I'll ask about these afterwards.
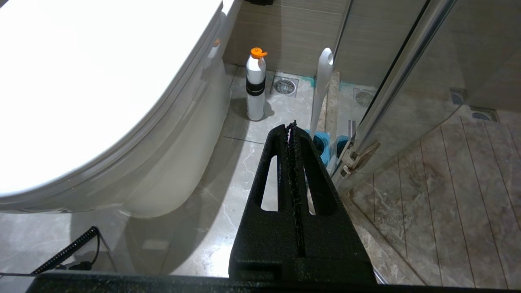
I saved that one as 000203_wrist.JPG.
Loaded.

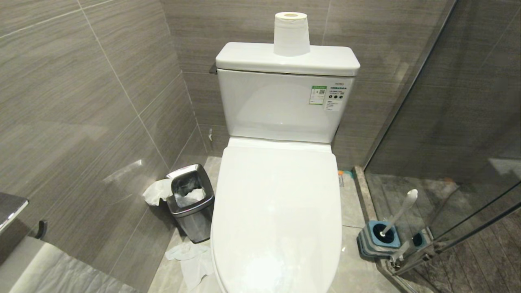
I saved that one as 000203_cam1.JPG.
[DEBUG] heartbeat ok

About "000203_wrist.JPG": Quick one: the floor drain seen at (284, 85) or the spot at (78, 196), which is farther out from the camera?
floor drain seen at (284, 85)
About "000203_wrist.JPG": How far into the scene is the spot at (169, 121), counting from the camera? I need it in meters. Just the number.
0.434
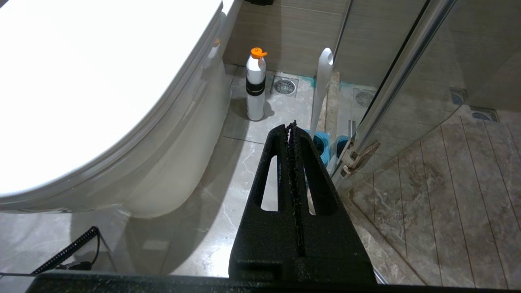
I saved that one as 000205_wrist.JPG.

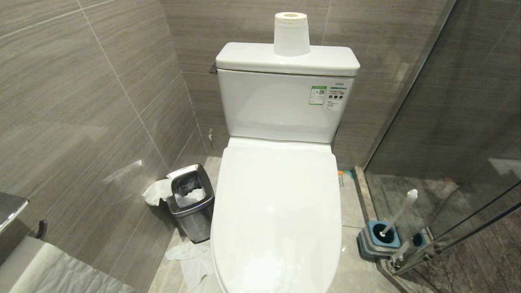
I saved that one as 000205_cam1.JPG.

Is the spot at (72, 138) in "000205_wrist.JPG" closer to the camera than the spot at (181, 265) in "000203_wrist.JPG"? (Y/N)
Y
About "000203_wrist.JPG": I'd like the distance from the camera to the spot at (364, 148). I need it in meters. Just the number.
0.447
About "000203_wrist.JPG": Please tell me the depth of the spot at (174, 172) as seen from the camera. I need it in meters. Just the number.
0.639
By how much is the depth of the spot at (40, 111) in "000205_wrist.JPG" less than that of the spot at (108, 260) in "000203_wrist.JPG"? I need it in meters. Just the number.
0.290
